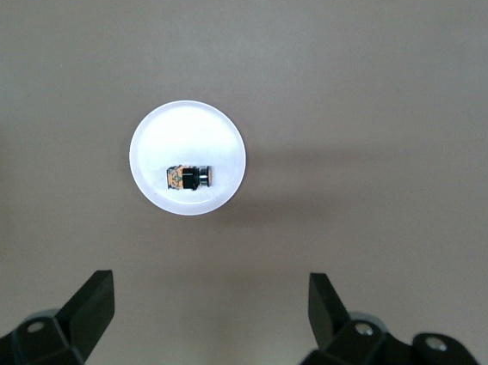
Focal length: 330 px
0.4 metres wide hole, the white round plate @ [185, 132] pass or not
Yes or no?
yes
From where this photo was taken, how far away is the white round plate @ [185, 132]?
53.3 centimetres
